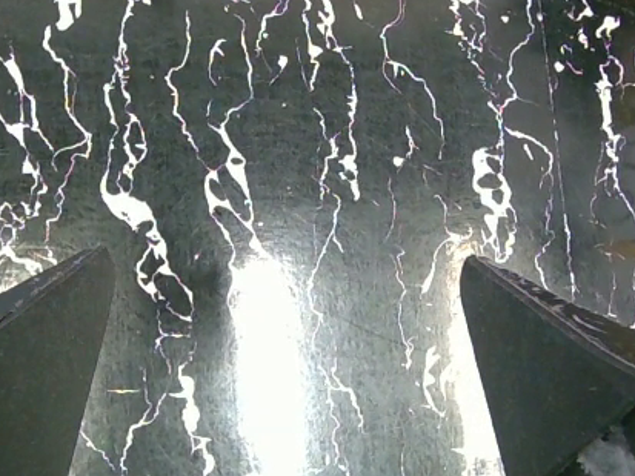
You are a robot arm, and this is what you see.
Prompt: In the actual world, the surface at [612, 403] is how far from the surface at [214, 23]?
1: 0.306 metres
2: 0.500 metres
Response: 1

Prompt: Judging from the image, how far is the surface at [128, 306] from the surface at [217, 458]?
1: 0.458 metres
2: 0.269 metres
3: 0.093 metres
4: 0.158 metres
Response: 3

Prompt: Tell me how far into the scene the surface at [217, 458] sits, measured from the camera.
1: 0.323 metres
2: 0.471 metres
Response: 1

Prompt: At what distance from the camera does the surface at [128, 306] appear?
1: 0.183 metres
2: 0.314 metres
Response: 2

